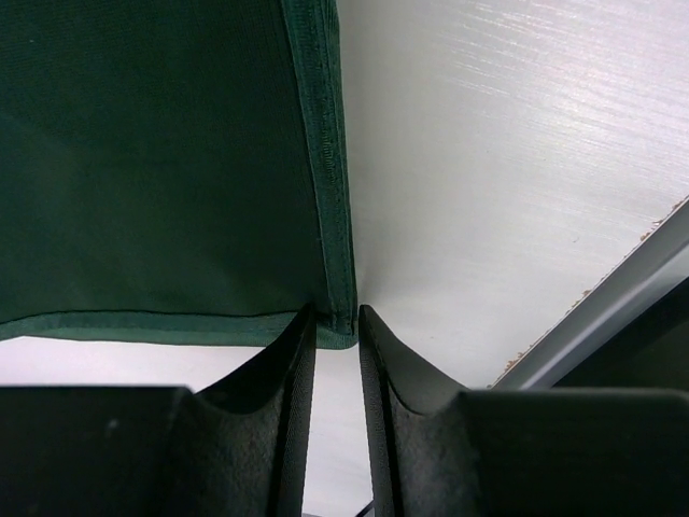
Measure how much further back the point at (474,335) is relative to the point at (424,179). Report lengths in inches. The distance from the camera to the point at (474,335) exceeds that to the point at (424,179) by 1.9 inches.
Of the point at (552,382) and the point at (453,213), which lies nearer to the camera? Of the point at (552,382) and the point at (453,213), nearest the camera position is the point at (453,213).
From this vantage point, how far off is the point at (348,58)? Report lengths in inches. The estimated depth of the point at (348,58) from the camera is 3.5 inches.
